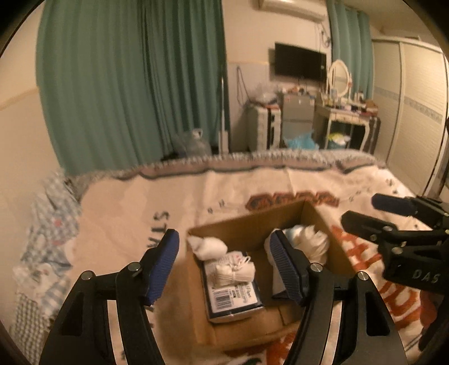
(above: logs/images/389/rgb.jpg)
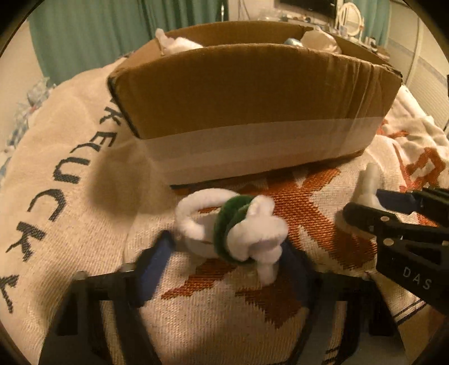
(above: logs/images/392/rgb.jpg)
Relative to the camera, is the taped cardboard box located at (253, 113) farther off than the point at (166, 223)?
No.
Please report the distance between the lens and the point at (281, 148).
10.4 cm.
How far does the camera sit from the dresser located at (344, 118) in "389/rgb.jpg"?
153.2 cm.
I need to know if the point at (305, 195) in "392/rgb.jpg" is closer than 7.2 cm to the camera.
No.
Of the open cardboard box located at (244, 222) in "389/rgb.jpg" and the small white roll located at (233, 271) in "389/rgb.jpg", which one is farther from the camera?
The open cardboard box.
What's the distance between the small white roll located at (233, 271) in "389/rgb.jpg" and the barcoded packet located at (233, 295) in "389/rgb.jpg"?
3.7 cm.
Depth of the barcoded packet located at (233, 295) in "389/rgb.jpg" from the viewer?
21.6 cm.
